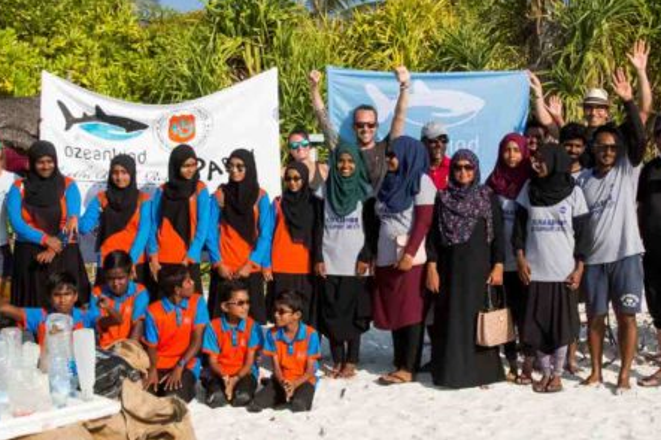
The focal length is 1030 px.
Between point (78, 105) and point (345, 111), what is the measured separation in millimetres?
2198

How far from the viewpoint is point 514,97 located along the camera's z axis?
27.7 ft

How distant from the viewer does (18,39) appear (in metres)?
13.6

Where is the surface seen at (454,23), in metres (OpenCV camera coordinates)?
(1.49, -2.38, 12.36)

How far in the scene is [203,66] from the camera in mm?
10192

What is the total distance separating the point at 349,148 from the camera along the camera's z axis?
271 inches

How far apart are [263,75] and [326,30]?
137 inches

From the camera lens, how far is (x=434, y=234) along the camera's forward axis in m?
6.81

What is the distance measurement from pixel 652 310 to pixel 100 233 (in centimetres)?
365

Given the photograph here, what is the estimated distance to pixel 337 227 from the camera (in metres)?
6.99

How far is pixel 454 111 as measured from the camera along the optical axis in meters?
8.44

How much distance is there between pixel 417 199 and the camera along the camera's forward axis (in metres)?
6.80

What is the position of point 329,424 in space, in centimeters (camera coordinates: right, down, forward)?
(-1, 117, 596)

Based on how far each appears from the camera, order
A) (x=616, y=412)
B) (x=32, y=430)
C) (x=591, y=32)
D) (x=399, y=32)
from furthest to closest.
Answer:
(x=399, y=32) → (x=591, y=32) → (x=616, y=412) → (x=32, y=430)

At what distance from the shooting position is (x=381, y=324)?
7022 millimetres

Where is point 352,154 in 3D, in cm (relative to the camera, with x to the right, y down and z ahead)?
(15, -44, 687)

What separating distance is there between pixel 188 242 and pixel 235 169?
0.58m

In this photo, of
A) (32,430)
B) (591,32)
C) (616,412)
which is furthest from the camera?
(591,32)

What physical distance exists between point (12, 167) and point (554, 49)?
17.4ft

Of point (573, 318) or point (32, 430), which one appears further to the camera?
point (573, 318)

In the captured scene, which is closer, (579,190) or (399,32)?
(579,190)

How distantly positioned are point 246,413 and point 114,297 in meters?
1.08
